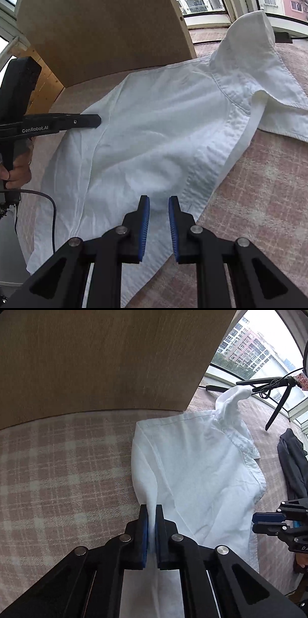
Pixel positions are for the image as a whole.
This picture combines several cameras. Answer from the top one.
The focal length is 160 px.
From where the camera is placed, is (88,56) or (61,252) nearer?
(61,252)

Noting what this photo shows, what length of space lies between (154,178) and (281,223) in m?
0.122

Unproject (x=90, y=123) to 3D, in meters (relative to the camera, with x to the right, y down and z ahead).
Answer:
(-0.084, -0.041, 0.192)

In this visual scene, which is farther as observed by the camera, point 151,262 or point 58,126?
point 58,126

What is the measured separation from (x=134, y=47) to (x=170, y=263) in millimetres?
299

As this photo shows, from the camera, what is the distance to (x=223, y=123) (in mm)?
132

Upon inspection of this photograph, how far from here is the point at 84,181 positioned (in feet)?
0.598

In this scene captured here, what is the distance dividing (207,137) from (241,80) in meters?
0.077

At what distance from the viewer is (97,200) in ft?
0.536

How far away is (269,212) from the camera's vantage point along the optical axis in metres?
0.092

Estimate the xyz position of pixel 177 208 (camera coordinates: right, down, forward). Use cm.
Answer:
(1.5, 3.6, 9.8)

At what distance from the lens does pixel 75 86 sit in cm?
43.2

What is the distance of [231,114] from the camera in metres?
0.130

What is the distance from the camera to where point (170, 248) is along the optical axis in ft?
0.385

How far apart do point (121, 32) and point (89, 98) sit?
16.9 centimetres

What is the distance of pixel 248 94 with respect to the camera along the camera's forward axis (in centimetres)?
12.1

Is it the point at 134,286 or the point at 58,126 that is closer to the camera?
the point at 134,286
